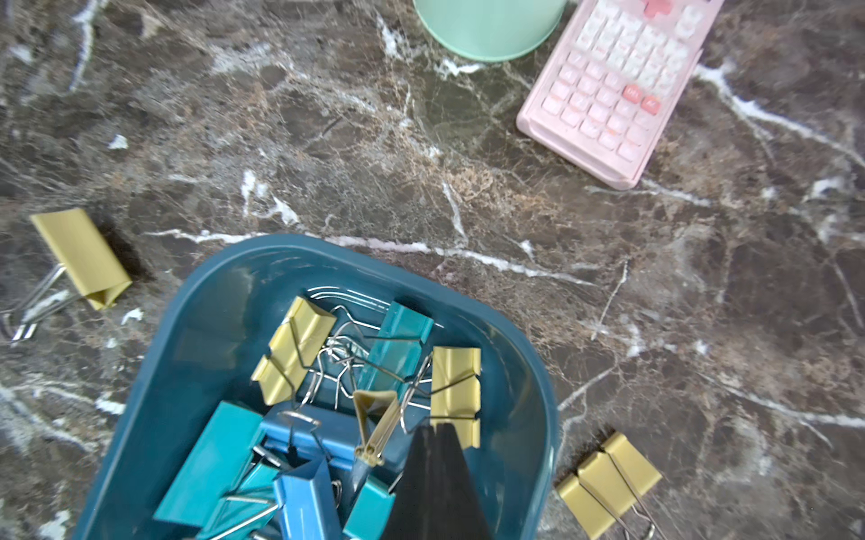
### To crop away whatever lies beyond the pink calculator, on the side opposite the yellow clip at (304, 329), which edge of the image would you trim, right or left? Answer in JSON.
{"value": "right"}

### To bring the pink calculator horizontally closer to the yellow clip, is moving it leftward in the image the wrong way? Answer in JSON.
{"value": "no"}

